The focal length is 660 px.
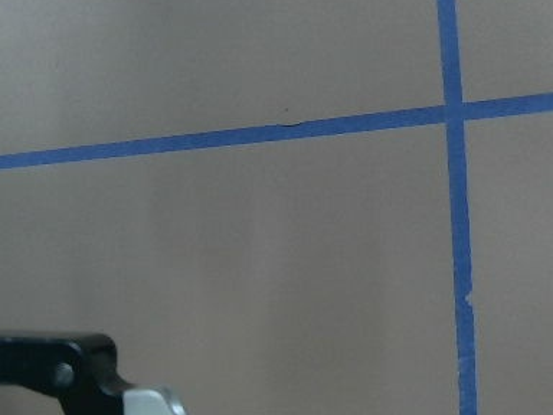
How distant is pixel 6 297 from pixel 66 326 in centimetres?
5.3

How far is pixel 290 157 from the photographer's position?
40.0 centimetres

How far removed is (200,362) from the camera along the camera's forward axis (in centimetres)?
41.3

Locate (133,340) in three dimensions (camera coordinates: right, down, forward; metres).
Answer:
(-0.094, 0.087, 0.430)

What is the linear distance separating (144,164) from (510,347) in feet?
0.810

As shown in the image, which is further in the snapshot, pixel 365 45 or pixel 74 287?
pixel 74 287

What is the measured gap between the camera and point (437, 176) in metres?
0.371

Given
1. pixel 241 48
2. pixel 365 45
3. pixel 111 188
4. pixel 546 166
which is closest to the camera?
pixel 546 166

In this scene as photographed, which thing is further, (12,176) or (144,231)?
(12,176)

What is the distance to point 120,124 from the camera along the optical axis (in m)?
0.440

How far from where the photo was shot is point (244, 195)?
16.07 inches

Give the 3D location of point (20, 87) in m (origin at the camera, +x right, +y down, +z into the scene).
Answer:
(-0.180, -0.085, 0.468)

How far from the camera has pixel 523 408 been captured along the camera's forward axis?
351 millimetres

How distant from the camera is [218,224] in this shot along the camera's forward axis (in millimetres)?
413

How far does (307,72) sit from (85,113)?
156mm

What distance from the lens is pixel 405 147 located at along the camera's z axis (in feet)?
1.239

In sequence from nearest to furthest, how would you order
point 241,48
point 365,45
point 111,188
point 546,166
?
point 546,166 < point 365,45 < point 241,48 < point 111,188

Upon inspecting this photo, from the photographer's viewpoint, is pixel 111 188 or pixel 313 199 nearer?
pixel 313 199

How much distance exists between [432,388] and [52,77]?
0.320m

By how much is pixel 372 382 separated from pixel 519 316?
0.089 m

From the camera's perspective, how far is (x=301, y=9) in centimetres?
40.1

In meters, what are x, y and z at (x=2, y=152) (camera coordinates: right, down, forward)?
(-0.195, -0.039, 0.470)

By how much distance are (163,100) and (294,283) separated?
0.146 meters
